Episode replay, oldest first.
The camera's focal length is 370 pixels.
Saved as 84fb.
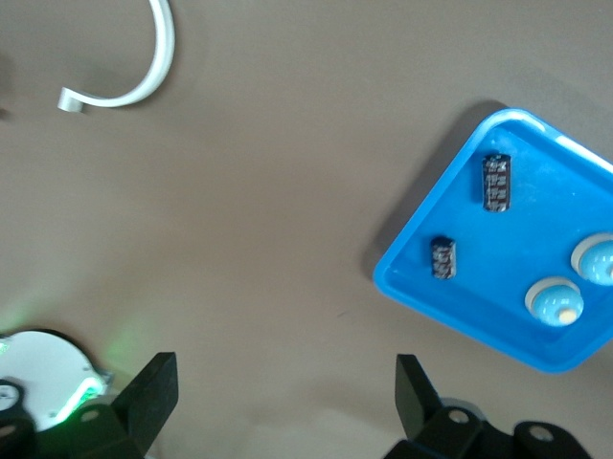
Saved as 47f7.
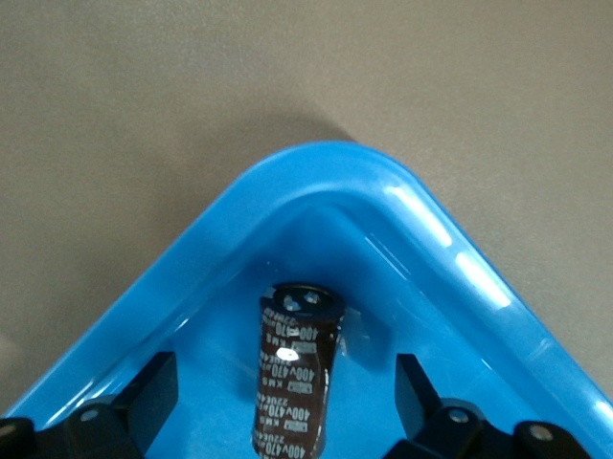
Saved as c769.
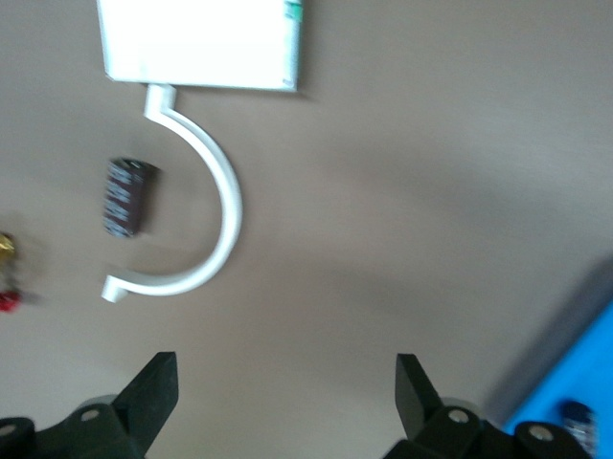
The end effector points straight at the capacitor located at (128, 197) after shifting 0.14 m left and 0.08 m up.
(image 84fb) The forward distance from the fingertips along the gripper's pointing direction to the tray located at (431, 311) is 0.32 m.
